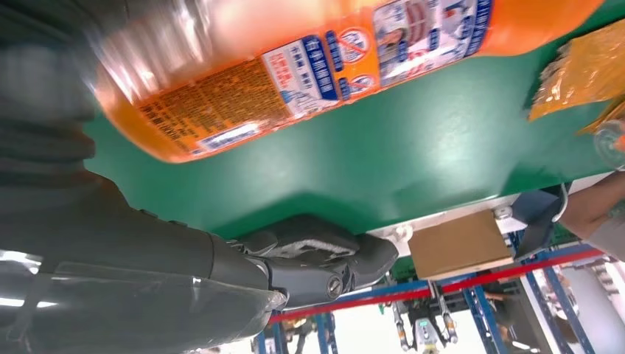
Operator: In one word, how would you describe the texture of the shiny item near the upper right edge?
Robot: Crinkled
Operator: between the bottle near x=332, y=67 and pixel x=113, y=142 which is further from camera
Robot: pixel x=113, y=142
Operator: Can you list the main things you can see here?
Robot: Bottle, table, gripper, cardboard box, shiny packet, person's arm
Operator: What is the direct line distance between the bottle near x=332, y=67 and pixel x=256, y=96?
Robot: 37 mm
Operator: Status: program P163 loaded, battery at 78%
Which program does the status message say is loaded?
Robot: The loaded program is P163.
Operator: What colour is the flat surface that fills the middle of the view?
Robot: The surface is green.
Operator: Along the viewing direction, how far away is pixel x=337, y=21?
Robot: 128 mm
